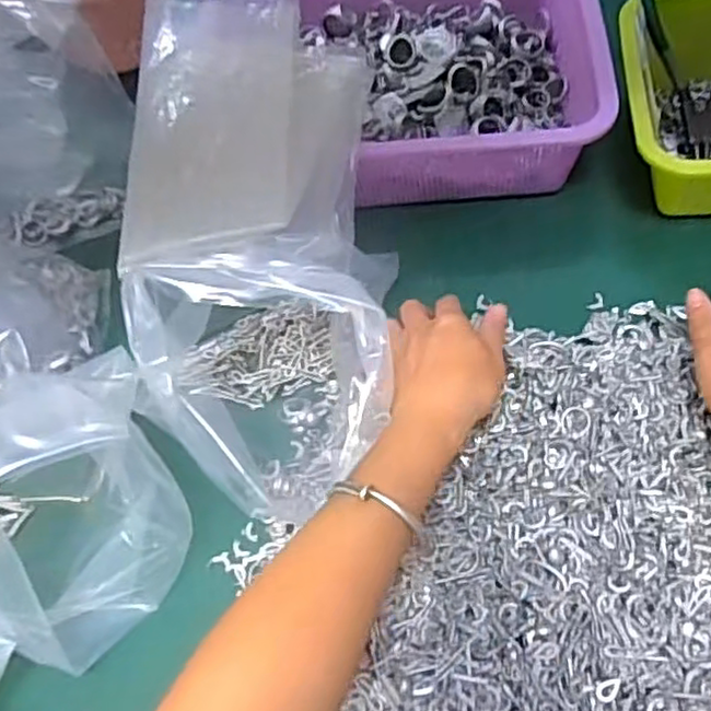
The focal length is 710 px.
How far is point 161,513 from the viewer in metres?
0.43

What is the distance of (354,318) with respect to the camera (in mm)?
408

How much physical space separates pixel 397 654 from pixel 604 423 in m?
0.20

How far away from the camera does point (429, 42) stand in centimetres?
62.3

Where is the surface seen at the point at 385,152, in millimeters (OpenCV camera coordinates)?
(28, -137, 543)

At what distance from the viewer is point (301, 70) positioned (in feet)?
1.76

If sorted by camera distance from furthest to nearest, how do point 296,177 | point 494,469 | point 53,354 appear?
point 53,354, point 296,177, point 494,469

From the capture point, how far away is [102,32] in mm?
691

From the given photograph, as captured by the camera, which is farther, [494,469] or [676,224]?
[676,224]

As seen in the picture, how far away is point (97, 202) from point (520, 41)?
0.37 metres

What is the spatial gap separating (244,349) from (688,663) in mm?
363

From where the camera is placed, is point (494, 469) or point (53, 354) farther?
point (53, 354)

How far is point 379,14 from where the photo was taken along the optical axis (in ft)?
2.15

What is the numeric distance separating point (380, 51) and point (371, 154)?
125 millimetres

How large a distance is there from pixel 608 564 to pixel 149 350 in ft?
0.88

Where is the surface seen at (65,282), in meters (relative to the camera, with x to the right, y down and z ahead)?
(-0.204, -0.044, 0.576)

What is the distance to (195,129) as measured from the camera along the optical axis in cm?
52.6

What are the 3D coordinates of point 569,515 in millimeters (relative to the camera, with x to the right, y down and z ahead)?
(128, 96, 397)

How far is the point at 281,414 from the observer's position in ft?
1.65

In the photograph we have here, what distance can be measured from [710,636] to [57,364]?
45.7cm

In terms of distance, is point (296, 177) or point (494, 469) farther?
point (296, 177)

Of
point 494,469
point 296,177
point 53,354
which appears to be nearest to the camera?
point 494,469

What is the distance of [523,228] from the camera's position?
56.6cm
